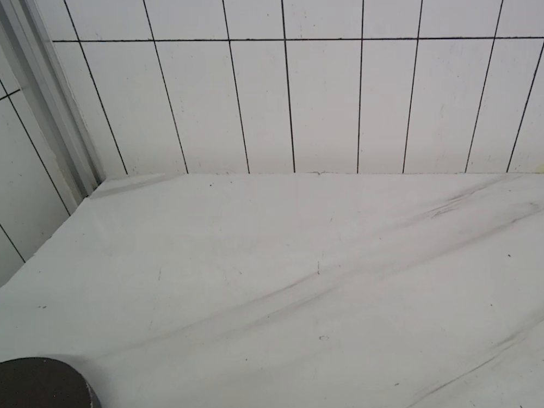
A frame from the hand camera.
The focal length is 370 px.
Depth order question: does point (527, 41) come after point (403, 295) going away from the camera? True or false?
True

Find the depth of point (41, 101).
~451 millimeters

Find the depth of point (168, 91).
~439 millimeters

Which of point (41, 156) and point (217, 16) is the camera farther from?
Point (41, 156)

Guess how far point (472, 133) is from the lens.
~408 millimeters

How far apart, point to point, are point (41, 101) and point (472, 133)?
~480 millimeters

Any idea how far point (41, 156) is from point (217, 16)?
~245 millimeters

